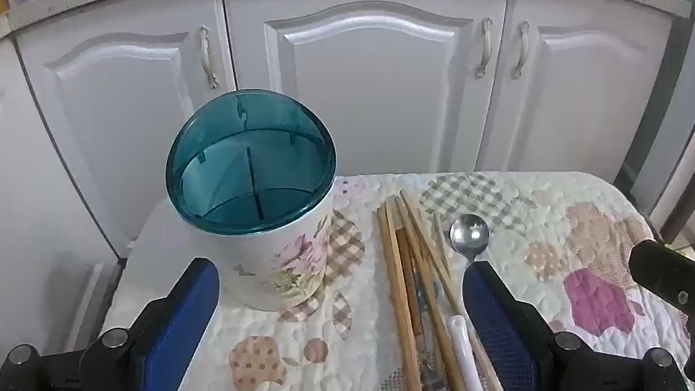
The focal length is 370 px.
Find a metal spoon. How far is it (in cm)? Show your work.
Location: (469, 235)
Edges: (454, 251), (484, 219)
Apparent size = √((484 - 454)² + (251 - 219)²) = 44 px
Physical size ≈ 4.1 cm
Distance = focal length · physical size / apparent size = 370 · 4.1 / 44 = 34.5 cm
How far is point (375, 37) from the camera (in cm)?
53.6
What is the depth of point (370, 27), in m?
0.53
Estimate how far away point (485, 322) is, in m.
0.09
